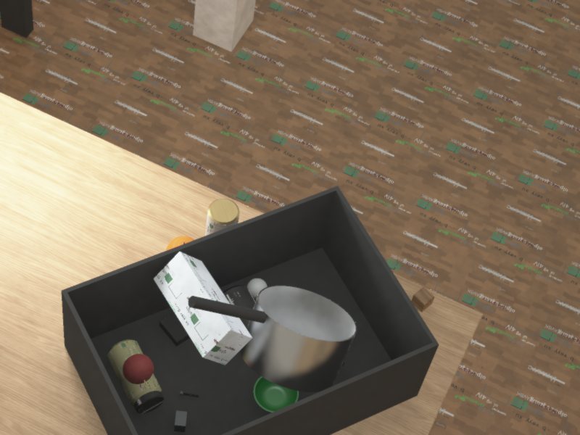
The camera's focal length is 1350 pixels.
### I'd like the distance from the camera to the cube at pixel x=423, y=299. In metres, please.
That's 2.84 m.

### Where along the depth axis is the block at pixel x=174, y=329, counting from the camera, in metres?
About 2.75 m from the camera.

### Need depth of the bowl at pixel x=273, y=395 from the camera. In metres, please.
The camera is 2.71 m from the bowl at pixel x=273, y=395.

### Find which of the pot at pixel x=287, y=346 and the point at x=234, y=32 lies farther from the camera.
The farther one is the point at x=234, y=32.

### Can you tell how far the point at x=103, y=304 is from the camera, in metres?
2.65 m from the camera.

